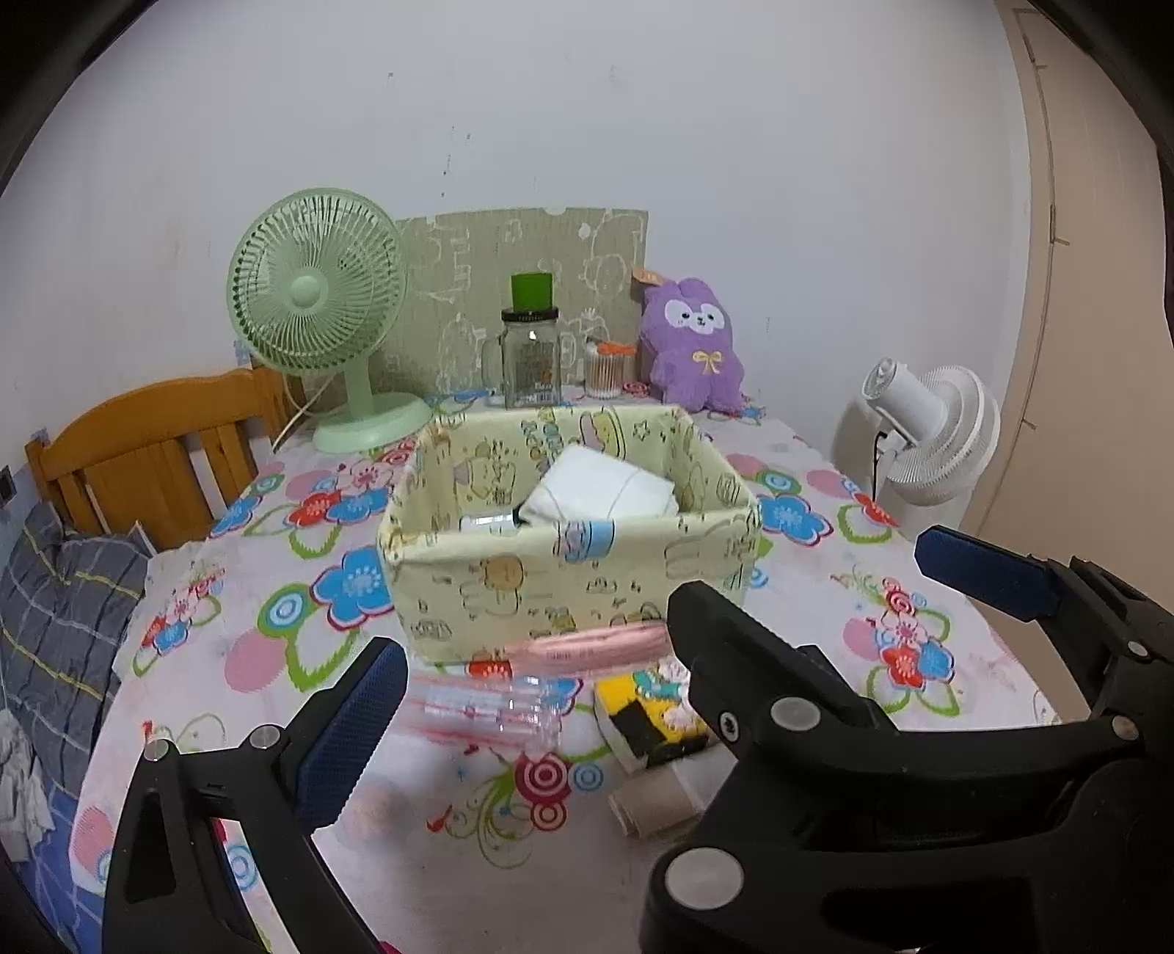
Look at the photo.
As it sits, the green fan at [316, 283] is 30.1 centimeters tall.
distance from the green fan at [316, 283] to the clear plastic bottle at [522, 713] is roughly 43.3 centimeters
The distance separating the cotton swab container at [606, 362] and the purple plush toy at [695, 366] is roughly 12.4 centimeters.
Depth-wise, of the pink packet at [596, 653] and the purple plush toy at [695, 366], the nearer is the pink packet.
